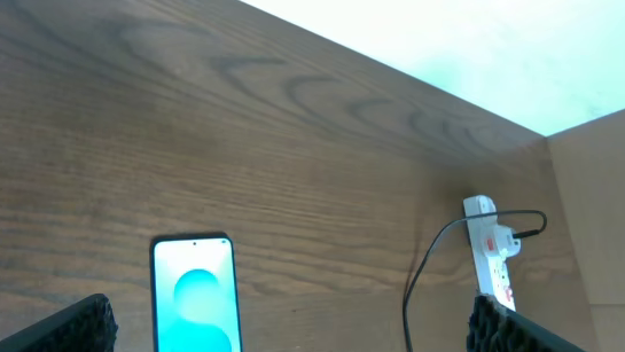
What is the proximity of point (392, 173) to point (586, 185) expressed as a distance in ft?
2.04

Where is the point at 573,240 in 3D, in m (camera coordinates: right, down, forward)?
(0.616, 0.152, 0.890)

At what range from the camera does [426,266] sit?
536 millimetres

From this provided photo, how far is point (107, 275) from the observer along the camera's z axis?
289 millimetres

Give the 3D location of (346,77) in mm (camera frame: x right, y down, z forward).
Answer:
(49, -143, 548)

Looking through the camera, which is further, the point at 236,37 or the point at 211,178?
the point at 236,37

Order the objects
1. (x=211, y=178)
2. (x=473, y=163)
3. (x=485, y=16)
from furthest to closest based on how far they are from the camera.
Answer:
1. (x=473, y=163)
2. (x=485, y=16)
3. (x=211, y=178)

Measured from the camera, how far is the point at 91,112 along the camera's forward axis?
1.039 feet

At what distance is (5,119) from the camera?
277 mm

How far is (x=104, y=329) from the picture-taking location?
0.09 metres

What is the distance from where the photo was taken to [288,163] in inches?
17.15

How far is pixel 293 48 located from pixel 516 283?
22.39 inches

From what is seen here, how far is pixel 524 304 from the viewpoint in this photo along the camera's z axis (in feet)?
2.22

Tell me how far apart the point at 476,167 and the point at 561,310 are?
352 millimetres

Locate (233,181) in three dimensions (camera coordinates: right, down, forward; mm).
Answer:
(-82, 6, 384)

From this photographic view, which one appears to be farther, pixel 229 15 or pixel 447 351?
pixel 447 351

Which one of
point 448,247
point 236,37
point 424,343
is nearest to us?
point 236,37

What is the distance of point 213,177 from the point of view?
0.37 meters

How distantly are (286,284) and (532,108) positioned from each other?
715mm

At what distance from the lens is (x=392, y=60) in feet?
2.02

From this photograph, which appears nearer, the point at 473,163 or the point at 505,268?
the point at 505,268

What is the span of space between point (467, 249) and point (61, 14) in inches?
24.30

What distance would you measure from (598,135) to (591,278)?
327mm
